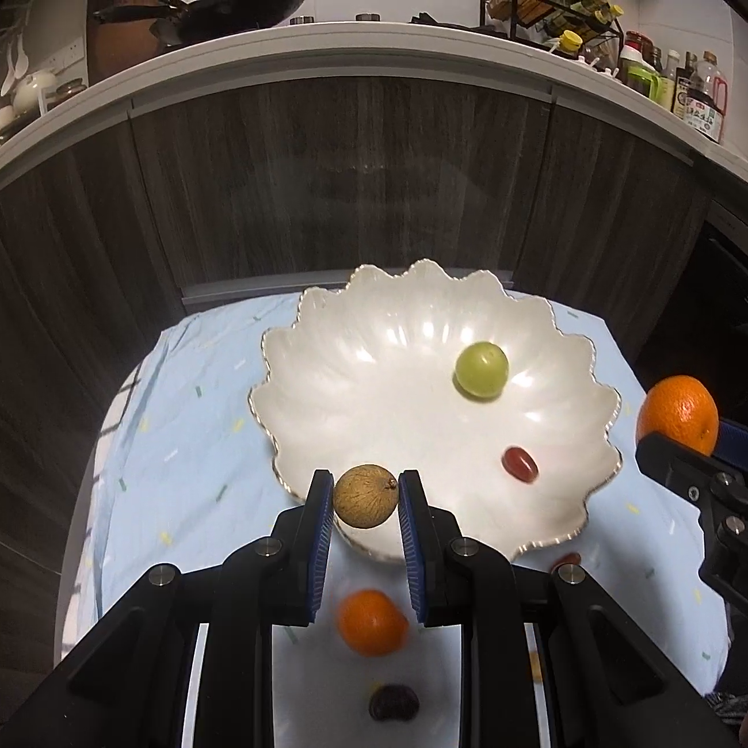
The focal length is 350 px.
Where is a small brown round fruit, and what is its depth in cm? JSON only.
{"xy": [365, 504], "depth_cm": 10.7}
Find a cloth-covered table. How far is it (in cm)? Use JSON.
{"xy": [168, 449], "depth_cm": 27.1}
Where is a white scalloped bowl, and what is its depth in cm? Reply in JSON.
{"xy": [370, 403], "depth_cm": 30.6}
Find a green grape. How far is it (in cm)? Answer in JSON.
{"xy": [481, 368], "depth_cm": 28.4}
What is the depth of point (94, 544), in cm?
20.4
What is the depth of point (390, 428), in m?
0.290
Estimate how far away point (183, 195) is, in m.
0.408
